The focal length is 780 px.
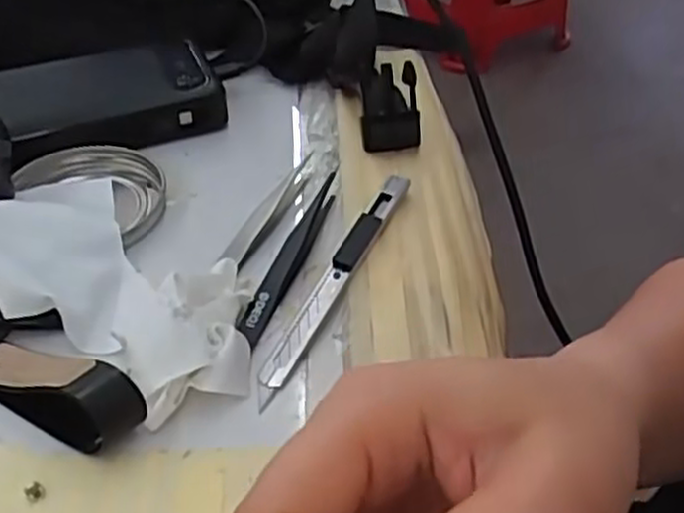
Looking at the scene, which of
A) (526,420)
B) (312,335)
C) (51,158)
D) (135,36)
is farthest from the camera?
(135,36)

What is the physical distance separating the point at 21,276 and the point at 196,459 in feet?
0.35

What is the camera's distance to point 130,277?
34.3 cm

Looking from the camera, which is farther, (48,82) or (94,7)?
(94,7)

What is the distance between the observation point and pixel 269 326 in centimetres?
32.0

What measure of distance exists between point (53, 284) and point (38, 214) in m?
0.05

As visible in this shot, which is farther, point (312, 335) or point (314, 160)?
point (314, 160)

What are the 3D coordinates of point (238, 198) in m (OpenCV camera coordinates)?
(-0.053, -0.029, 0.395)

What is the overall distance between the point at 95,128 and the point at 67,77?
54 mm

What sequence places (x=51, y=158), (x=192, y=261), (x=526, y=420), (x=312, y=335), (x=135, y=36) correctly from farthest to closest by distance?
1. (x=135, y=36)
2. (x=51, y=158)
3. (x=192, y=261)
4. (x=312, y=335)
5. (x=526, y=420)

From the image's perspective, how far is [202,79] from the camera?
0.42 m

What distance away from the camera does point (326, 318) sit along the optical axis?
31.9 cm

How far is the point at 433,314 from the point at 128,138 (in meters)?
0.20

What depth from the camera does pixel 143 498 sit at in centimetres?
26.3

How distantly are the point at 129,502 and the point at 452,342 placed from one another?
0.14 meters

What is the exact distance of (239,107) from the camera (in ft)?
1.51

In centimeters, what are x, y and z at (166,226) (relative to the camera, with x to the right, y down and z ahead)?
(-8.3, -1.4, 36.9)

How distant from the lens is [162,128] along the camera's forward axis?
0.42 metres

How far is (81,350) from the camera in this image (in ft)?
1.01

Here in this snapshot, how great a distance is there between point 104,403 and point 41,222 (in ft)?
0.38

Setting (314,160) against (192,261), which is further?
(314,160)

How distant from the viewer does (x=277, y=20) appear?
484 millimetres

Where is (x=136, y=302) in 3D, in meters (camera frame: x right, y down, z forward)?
(-0.087, 0.019, 0.328)
